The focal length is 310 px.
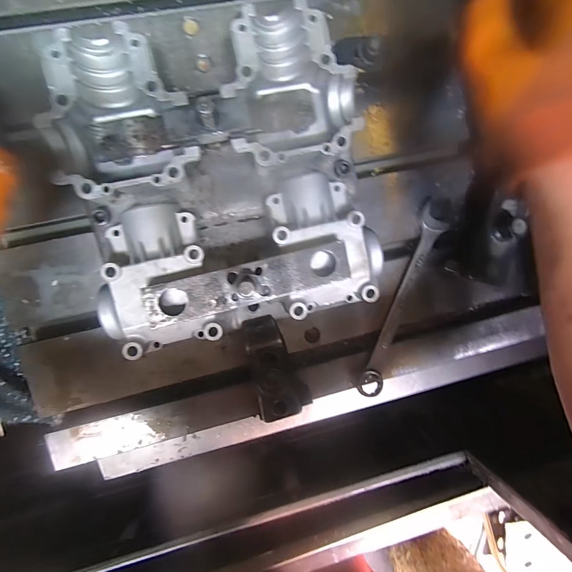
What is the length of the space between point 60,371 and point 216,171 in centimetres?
29.8

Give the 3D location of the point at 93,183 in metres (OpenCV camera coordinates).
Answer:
(-0.181, -0.096, 0.289)

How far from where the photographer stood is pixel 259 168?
0.344m

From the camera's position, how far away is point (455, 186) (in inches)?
15.81

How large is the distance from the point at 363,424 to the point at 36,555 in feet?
2.332

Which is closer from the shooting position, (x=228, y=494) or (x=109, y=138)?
(x=109, y=138)

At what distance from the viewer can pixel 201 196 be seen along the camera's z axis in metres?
0.341

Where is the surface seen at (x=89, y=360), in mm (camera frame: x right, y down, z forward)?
(-236, 89, 370)

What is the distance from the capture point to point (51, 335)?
35.6cm

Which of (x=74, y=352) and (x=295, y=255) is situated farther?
(x=74, y=352)

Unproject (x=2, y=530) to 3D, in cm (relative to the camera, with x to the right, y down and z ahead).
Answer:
(-56.6, 48.9, 61.8)

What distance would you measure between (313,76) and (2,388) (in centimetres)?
56.4

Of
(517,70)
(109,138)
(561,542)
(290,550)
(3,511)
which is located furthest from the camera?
(3,511)

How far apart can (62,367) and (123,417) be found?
0.303ft

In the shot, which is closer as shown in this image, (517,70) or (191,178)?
(517,70)

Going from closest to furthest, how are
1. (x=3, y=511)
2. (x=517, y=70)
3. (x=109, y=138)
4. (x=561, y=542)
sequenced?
(x=517, y=70) → (x=109, y=138) → (x=561, y=542) → (x=3, y=511)

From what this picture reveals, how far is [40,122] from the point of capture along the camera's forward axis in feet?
0.930

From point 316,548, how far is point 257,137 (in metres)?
0.575

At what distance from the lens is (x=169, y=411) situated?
14.98 inches

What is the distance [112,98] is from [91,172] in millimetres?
73

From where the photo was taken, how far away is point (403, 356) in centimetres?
41.3

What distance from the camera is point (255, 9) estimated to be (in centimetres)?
29.2

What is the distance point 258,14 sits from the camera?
0.293m
